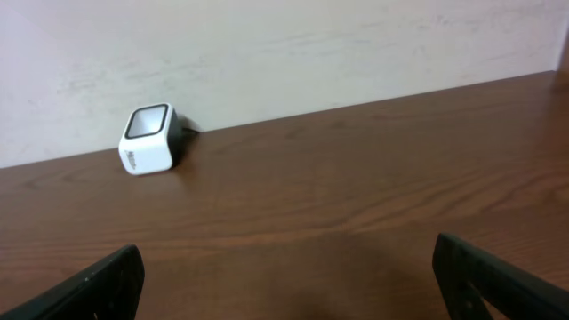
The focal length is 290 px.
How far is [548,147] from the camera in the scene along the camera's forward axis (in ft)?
1.22

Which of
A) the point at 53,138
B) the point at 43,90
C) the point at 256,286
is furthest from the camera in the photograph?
the point at 53,138

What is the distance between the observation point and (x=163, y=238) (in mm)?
356

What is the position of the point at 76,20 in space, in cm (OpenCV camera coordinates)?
(-36.3, -24.4, 50.5)

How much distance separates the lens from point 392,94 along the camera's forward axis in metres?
0.58

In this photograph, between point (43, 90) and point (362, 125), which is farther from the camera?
point (43, 90)

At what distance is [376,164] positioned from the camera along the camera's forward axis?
1.332 feet

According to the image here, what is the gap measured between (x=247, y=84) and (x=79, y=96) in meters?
0.34

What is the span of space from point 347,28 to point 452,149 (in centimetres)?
27.7

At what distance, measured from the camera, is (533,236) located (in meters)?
0.27

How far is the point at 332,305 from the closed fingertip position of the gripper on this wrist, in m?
0.18

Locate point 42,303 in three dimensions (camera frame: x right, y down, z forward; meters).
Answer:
(-0.051, 0.031, 0.061)

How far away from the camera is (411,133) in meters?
0.46

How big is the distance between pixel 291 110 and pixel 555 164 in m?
0.41

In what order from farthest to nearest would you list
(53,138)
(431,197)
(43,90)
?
1. (53,138)
2. (43,90)
3. (431,197)

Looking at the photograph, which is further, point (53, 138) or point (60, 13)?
point (53, 138)

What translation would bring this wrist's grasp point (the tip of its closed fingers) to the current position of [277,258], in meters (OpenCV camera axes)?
(-0.004, 0.068, 0.204)

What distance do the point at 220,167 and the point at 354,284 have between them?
0.29m

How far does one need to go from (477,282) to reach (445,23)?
1.894 ft

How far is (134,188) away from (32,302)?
1.479 ft

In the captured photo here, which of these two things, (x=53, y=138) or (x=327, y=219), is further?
(x=53, y=138)

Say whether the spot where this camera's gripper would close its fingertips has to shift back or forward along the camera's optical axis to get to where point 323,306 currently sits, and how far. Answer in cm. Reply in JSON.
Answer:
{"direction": "forward", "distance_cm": 15.1}

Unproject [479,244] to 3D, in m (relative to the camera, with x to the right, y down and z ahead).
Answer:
(0.186, 0.080, 0.268)

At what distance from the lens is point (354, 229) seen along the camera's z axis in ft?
1.03

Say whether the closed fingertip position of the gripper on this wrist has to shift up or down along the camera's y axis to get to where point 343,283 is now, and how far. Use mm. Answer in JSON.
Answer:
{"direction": "down", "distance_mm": 78}

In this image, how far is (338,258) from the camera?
0.28m

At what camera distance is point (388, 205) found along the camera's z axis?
0.33m
